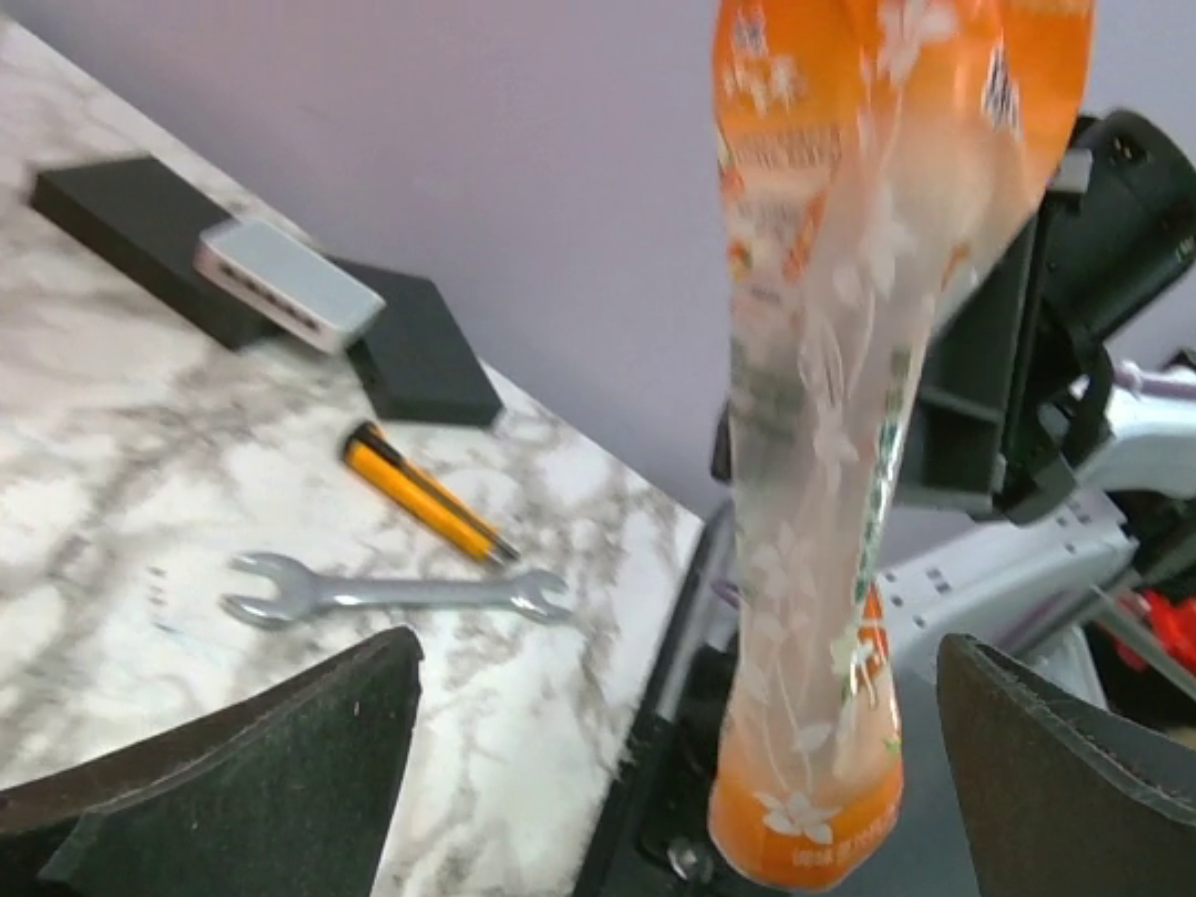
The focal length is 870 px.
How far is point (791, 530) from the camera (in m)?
0.15
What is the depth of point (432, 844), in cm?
44.2
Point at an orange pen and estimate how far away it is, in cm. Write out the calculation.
Position in the image: (421, 492)
Edge pixels: (348, 434), (497, 564)
Apparent size = √((497 − 348)² + (564 − 434)²) = 198 px
Actual size ≈ 13.1 cm
Depth = focal length × actual size ÷ apparent size = 870 × 13.1 ÷ 198 = 57.6 cm
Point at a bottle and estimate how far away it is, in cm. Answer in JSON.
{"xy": [853, 444], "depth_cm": 14.8}
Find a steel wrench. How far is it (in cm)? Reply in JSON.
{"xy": [388, 592], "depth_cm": 52.5}
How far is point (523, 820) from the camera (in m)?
0.48
